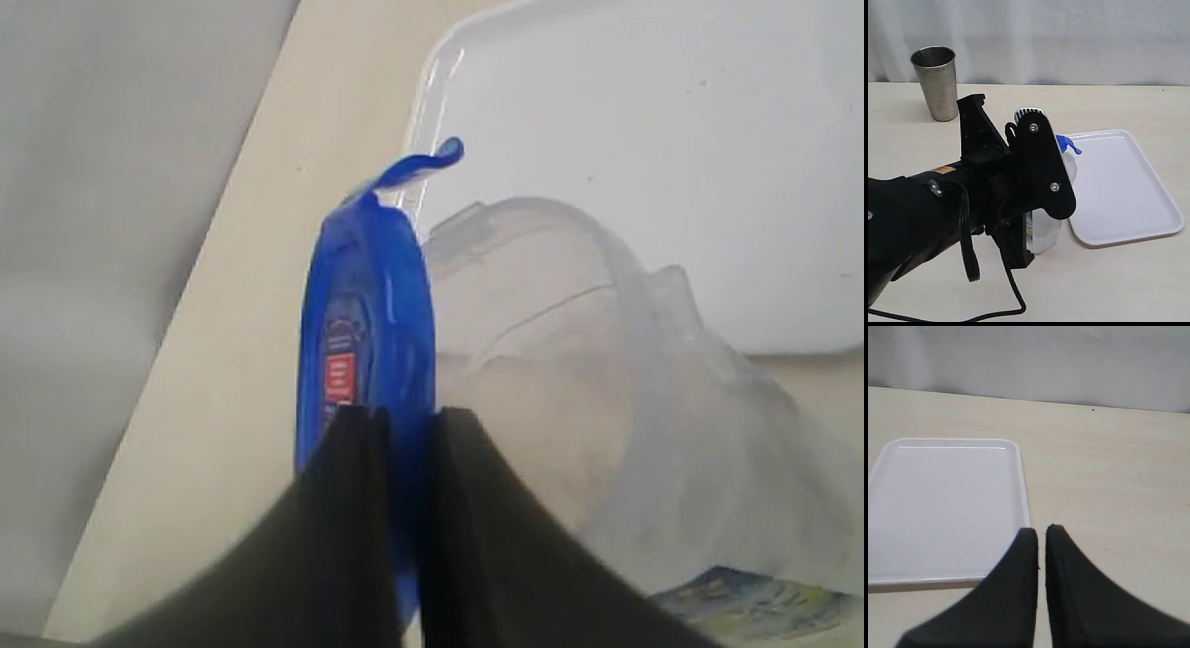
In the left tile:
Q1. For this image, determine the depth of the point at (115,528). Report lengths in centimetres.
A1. 57.1 cm

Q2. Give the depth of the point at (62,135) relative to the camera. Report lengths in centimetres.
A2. 53.9 cm

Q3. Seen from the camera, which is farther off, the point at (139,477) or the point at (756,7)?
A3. the point at (139,477)

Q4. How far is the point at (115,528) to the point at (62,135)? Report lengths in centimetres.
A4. 25.5 cm

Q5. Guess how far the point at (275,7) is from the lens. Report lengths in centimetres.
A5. 62.8 cm

